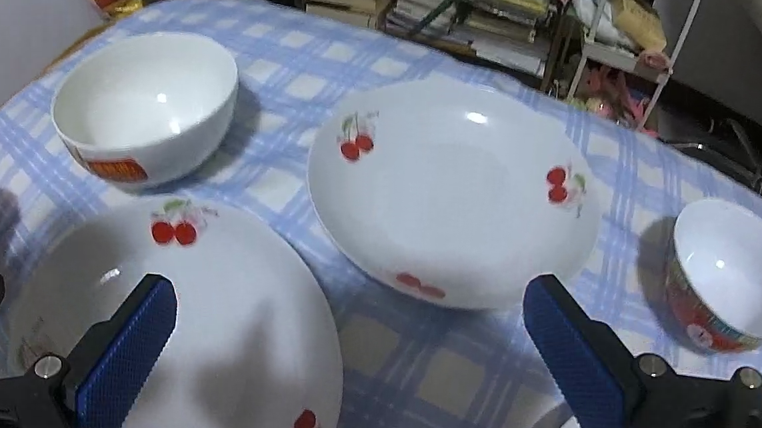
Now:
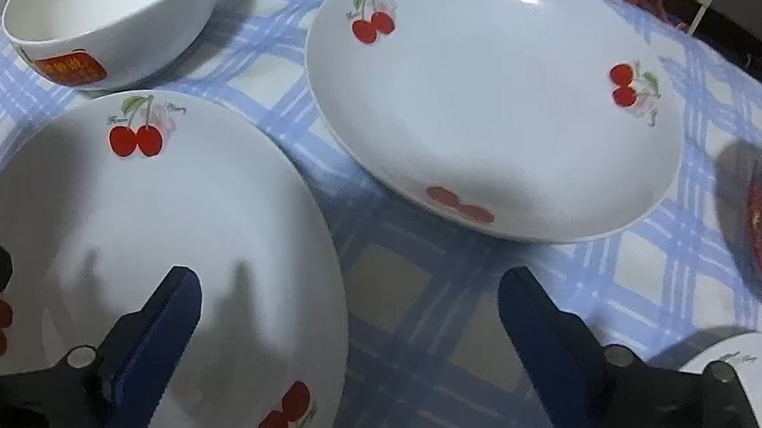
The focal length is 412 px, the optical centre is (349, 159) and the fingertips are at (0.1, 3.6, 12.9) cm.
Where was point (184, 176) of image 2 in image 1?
[214, 261]
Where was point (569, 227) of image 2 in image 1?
[505, 298]
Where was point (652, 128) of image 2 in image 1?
[577, 219]
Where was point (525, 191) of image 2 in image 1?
[471, 272]
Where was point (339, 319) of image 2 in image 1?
[336, 365]
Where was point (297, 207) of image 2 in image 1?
[303, 286]
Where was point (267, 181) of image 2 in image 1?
[280, 267]
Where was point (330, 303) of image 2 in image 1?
[329, 354]
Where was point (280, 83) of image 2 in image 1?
[285, 192]
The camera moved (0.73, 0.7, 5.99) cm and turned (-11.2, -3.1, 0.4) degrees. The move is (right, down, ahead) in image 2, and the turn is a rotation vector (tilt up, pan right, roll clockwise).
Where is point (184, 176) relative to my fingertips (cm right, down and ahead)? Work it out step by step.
Same point in image 1: (214, 261)
Lens distortion: small
Corrected for the turn = (214, 261) rotated by (11.2, 3.1, -0.4) degrees = (242, 178)
Disparity in x = 242 - 184 = 58 px
Pixels from centre = 242 - 349 = -107 px
Depth = (focal length * move right - pixels from centre * move ahead) / disparity = (412 * 0.73 - (-107) * 5.99) / 58 = (300.76 - (-640.93)) / 58 = 941.69 / 58 = 16.2 cm
Right of the camera: about -6.9 cm
Down from the camera: about 0.7 cm
Offset = (right, down, depth) - fingertips = (-6.9, 0.7, 16.2) - (0.1, 3.6, 12.9) = (-7.0, -2.9, 3.3) cm
Between the fingers? no
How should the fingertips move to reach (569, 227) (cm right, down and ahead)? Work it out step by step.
Same point in image 1: (505, 298)
Lens distortion: too large to triangulate
Depth by eye: about 13.6 cm
Right of the camera: about 8.1 cm
Down from the camera: about 2.5 cm
Offset = (right, down, depth) - fingertips = (8.1, 2.5, 13.6) - (0.1, 3.6, 12.9) = (8.0, -1.1, 0.7) cm
Between the fingers? no
